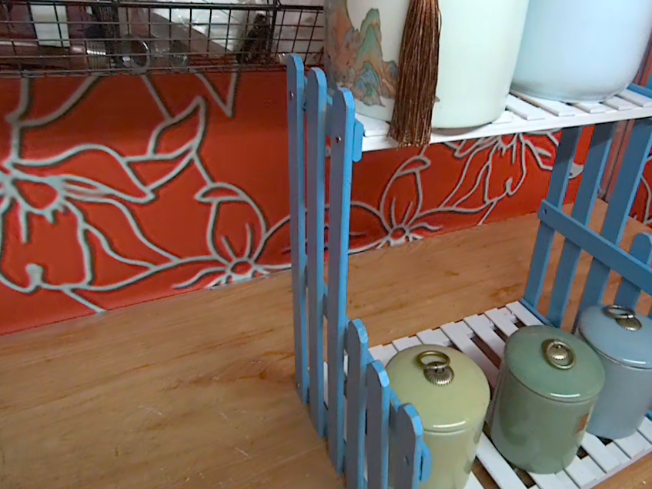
**Question:** Depth of the spot at pixel x=513, y=453 from the viewer? Measure in cm. Number only.
**Answer:** 40.8

**Question:** Identify the one closer to the camera: the spot at pixel x=338, y=219 or the spot at pixel x=500, y=281.
**Answer:** spot at pixel x=338, y=219

**Question:** Judge whether the spot at pixel x=123, y=60 lies more than 90 cm away from the camera. Reply YES or NO.
**Answer:** NO

**Question:** distance camera the spot at pixel x=382, y=28
Measure in cm. Number only.
**Answer:** 28.2

**Question:** How far into the scene is the spot at pixel x=32, y=128, counting from the camera? Measure in cm. Number only.
**Answer:** 53.1

**Question:** Looking at this photo, what's the depth of the spot at pixel x=266, y=64? Measure in cm. Number only.
**Answer:** 43.3

**Question:** Estimate the true distance between the spot at pixel x=500, y=281 and the spot at pixel x=338, y=219. Measure in cm. Number only.
**Answer:** 41.3

**Question:** how far is the spot at pixel x=123, y=60 from the spot at pixel x=32, y=128 in real life
Measure in cm. Number only.
**Answer:** 18.6

